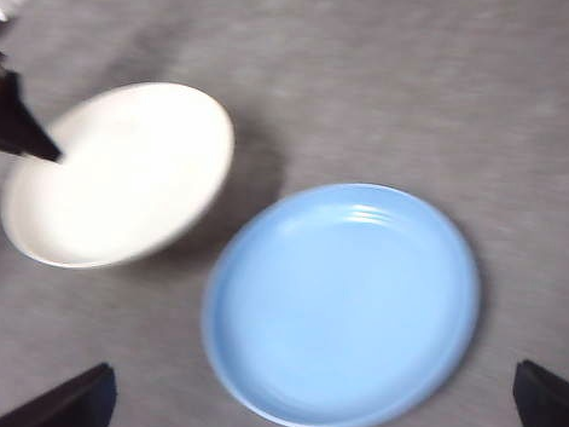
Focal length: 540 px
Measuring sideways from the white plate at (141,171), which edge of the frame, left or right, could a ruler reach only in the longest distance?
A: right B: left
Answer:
A
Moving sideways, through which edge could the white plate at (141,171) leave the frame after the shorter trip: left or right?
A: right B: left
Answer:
B
